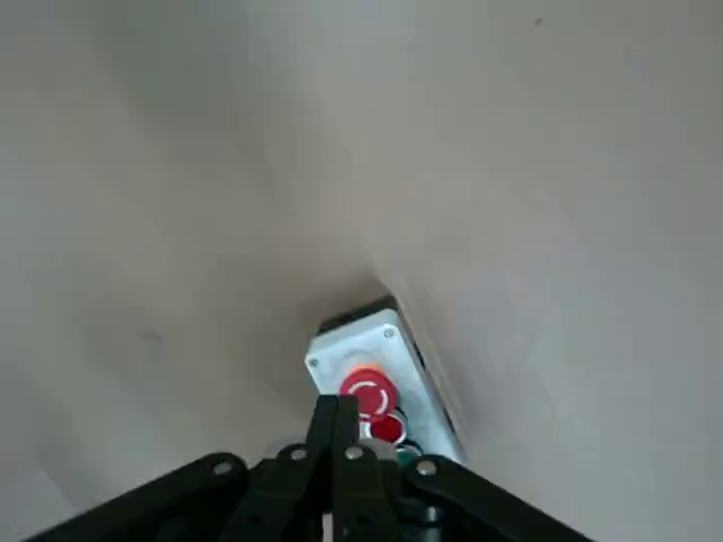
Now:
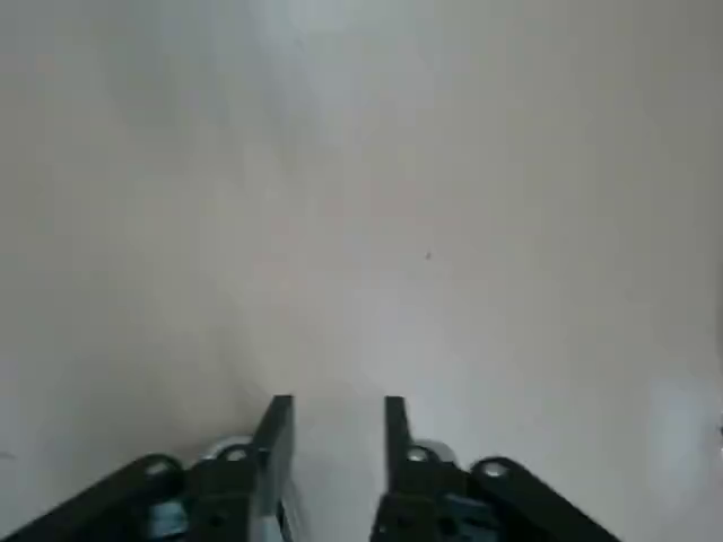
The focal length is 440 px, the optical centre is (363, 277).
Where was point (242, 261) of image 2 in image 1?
[325, 68]
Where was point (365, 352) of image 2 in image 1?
[479, 154]
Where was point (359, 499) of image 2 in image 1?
[495, 334]
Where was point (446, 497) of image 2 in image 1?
on the gripper
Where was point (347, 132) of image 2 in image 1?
out of view
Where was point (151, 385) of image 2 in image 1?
[255, 230]
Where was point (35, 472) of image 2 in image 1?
[165, 337]
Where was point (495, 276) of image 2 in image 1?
[631, 23]
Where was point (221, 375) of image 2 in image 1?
[324, 207]
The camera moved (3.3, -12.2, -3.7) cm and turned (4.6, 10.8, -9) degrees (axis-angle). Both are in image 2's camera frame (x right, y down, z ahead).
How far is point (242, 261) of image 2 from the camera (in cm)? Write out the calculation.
Match in image 1: (325, 68)
Lens distortion: small
With the camera's turn undone = (325, 68) rotated by (-4.6, -10.8, 9) degrees = (273, 95)
Shift in y = 95 − 261 = -166 px
Pixels from centre = 95 − 277 = -182 px
Depth = (focal length × move down − pixels from centre × move ahead) / shift = (440 × (-12.2) − (-182) × (-3.7)) / (-166) = (-5368 − 673.4) / (-166) = -6041.4 / (-166) = 36.4 cm
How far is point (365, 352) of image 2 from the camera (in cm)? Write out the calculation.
Match in image 1: (479, 154)
Lens distortion: small
With the camera's turn undone = (479, 154) rotated by (-4.6, -10.8, 9) degrees = (407, 207)
Shift in y = 207 − 352 = -145 px
Pixels from centre = 207 − 277 = -70 px
Depth = (focal length × move down − pixels from centre × move ahead) / shift = (440 × (-12.2) − (-70) × (-3.7)) / (-145) = (-5368 − 259) / (-145) = -5627 / (-145) = 38.8 cm
